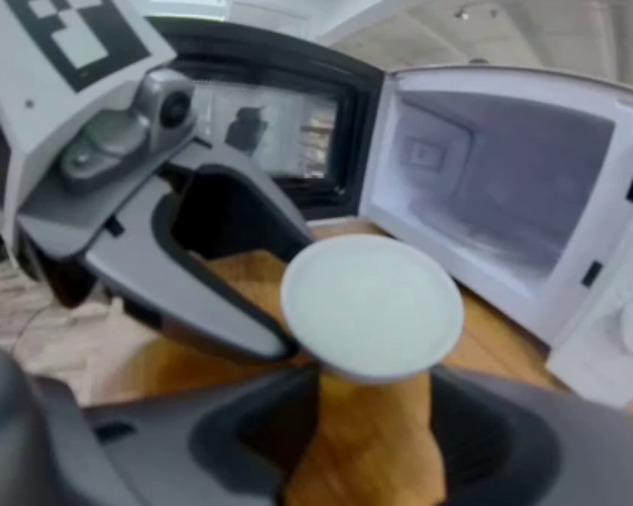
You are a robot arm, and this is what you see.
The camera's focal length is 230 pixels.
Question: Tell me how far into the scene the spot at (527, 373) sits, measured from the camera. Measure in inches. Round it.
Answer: approximately 5 inches

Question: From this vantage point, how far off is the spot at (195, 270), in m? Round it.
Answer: approximately 0.09 meters

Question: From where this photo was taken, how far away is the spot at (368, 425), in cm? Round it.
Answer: approximately 12 centimeters

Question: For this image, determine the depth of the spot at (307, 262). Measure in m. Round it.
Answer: approximately 0.14 meters

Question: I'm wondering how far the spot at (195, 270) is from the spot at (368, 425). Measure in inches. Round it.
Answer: approximately 5 inches

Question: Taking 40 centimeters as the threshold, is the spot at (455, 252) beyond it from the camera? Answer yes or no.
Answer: no

